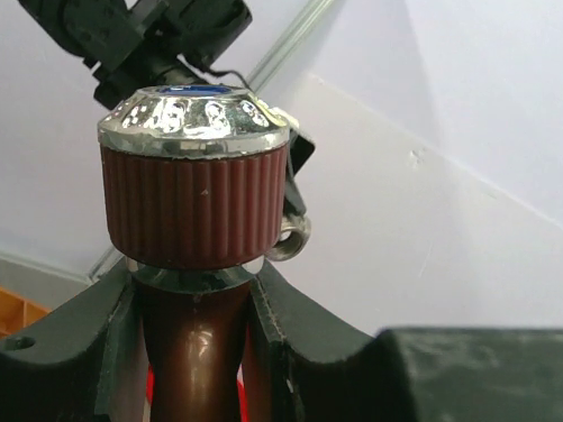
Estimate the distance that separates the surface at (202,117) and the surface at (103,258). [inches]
39.5 inches
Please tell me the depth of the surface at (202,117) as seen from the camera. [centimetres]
8.5 centimetres
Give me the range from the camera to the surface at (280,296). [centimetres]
10.0 centimetres
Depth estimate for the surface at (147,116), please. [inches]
3.4 inches
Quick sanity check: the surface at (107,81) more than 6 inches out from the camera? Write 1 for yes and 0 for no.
1
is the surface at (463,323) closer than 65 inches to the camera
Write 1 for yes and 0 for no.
1
